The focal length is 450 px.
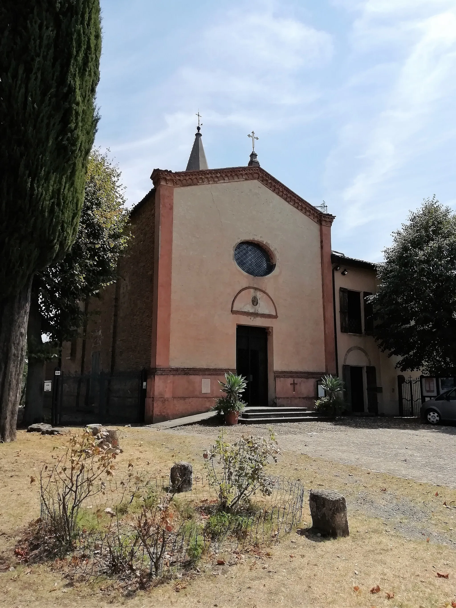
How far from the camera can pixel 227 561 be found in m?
3.82

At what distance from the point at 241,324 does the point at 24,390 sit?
1640 centimetres

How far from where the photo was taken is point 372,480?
6.73 meters

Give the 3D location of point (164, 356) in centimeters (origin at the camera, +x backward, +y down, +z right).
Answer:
(-1474, 172, -209)

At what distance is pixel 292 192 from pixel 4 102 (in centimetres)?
1286

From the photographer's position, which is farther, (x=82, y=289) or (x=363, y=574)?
(x=82, y=289)

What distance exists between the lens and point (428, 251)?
55.7 ft

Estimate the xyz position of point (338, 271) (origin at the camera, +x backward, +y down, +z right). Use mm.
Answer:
(-20031, -1463, 4940)

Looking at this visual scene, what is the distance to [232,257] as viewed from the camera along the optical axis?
55.7ft

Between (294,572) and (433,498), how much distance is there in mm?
3008

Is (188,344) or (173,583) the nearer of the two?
(173,583)

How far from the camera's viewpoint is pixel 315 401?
16.5 m

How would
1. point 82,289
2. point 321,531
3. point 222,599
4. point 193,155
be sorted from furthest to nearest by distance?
1. point 193,155
2. point 82,289
3. point 321,531
4. point 222,599

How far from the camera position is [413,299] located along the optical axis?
1753cm

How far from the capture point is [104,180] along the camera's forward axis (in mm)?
14391

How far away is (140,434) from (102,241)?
5.97 m

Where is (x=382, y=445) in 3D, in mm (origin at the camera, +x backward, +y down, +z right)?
(-10133, 3206, 3485)

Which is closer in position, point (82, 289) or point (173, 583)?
point (173, 583)

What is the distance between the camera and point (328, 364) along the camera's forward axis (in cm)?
1861

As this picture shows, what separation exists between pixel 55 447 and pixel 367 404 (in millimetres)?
17542

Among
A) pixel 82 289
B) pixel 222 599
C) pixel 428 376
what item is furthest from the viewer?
pixel 428 376

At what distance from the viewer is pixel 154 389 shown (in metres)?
14.4

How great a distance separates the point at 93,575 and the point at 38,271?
25.2ft
